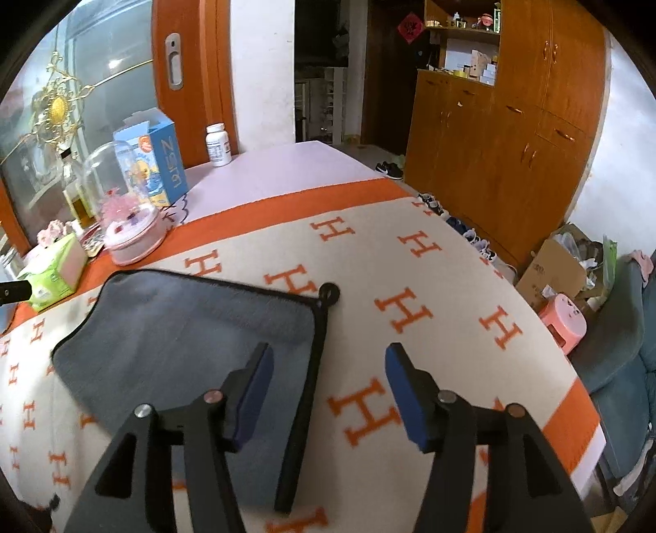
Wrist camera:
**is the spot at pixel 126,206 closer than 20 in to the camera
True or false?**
True

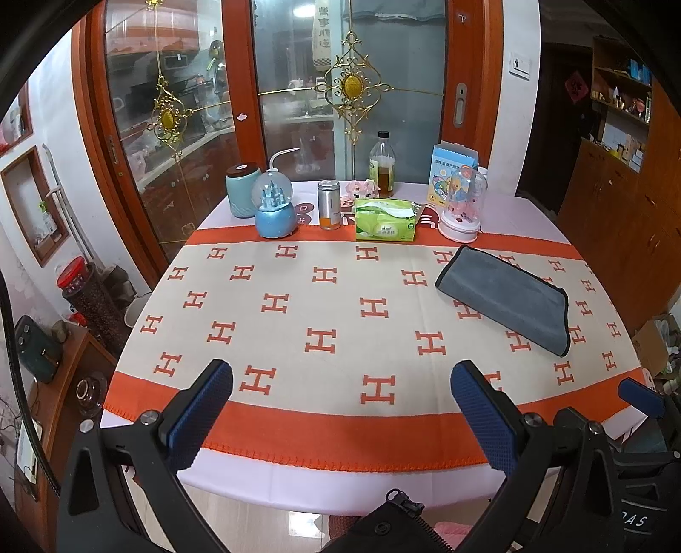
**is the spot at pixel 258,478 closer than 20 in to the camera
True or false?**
True

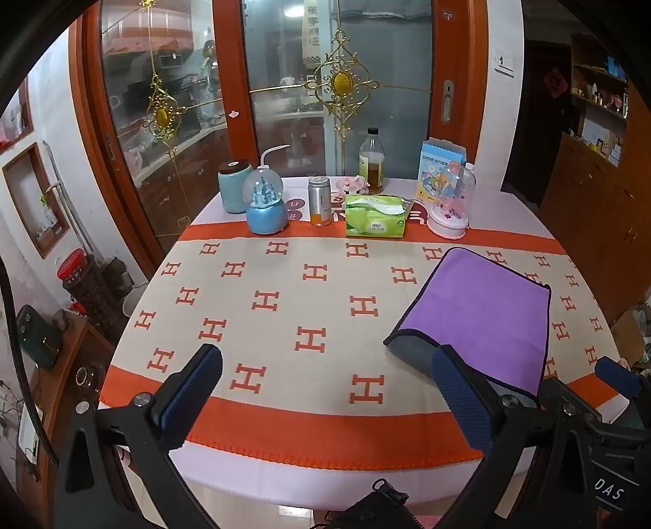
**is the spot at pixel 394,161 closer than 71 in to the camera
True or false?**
True

